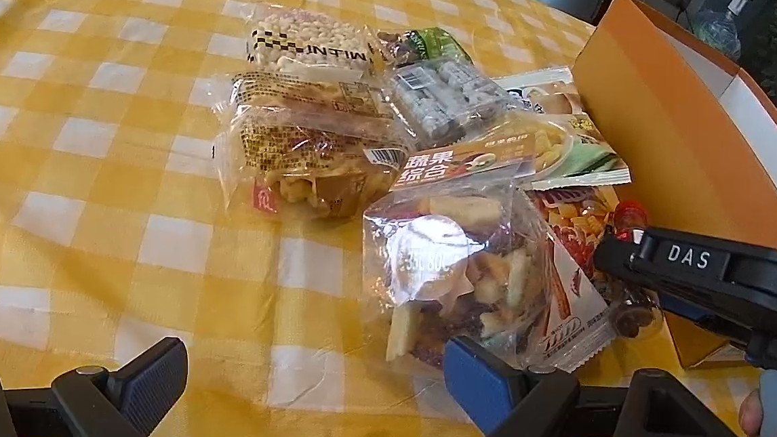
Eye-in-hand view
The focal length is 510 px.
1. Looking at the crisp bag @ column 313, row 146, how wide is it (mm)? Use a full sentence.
The span of the crisp bag @ column 313, row 146 from edge to edge is 95 millimeters.
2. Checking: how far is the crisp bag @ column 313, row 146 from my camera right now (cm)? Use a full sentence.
The crisp bag @ column 313, row 146 sits 23.8 centimeters from the camera.
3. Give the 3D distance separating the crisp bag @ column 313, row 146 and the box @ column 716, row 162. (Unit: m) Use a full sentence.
The straight-line distance between the crisp bag @ column 313, row 146 and the box @ column 716, row 162 is 0.254 meters.
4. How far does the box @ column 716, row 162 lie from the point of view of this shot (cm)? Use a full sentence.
The estimated depth of the box @ column 716, row 162 from the camera is 24.3 centimeters.
